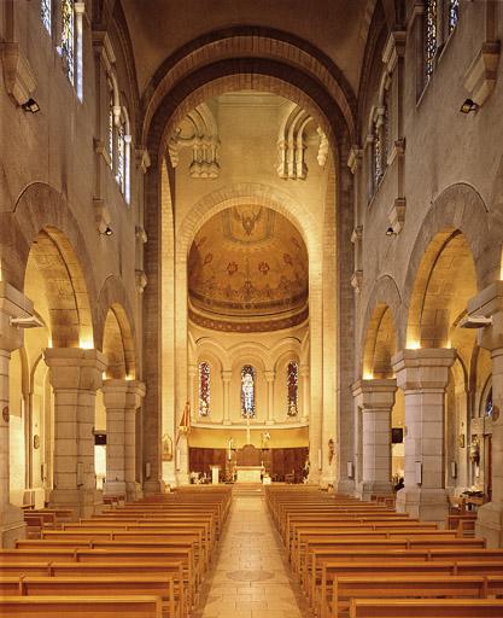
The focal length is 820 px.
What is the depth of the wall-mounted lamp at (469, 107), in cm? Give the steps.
Edges: (472, 99), (461, 113)
Actual span ≈ 25.9 cm
Span in pixels = sqrt((472 - 461)^2 + (113 - 99)^2) = 18 px
Depth = focal length * actual span / span in pixels = 820 * 25.9 / 18 = 1179.9 cm
